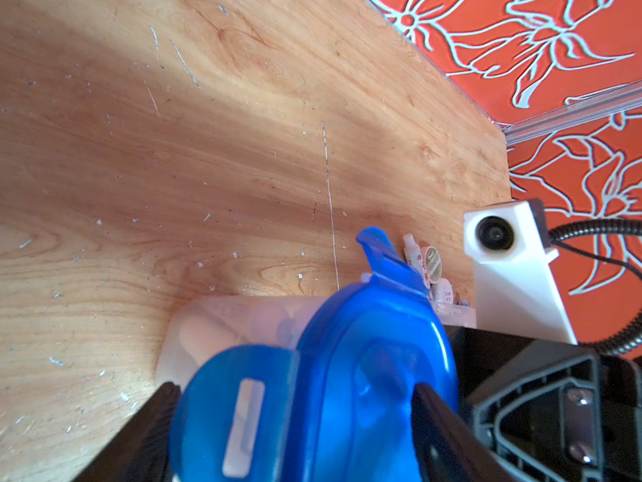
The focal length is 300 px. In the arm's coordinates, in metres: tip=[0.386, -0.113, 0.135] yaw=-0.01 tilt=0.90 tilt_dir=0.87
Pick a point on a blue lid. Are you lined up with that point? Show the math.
Blue lid: at (332, 442)
Spot straight below the gripper: (300, 398)
Error right in the picture ≈ -0.001 m
Error up in the picture ≈ -0.007 m
Picture right, in the arm's axes = (cos(yaw), sin(yaw)) = (cos(-0.01), sin(-0.01)) = (1.000, -0.010)
Picture up, in the arm's axes = (-sin(yaw), cos(yaw)) = (0.010, 1.000)
Move = error right × picture right + error up × picture up = -0.001 × (1.000, -0.010) + (-0.007) × (0.010, 1.000) = (-0.001, -0.007) m
Target = tip + move = (0.386, -0.113) + (-0.001, -0.007) = (0.385, -0.120) m
Length of the move = √((-0.001)² + (-0.007)²) = 0.007 m
Lined up (within 0.02 m)? 0.007 < 0.02, so yes
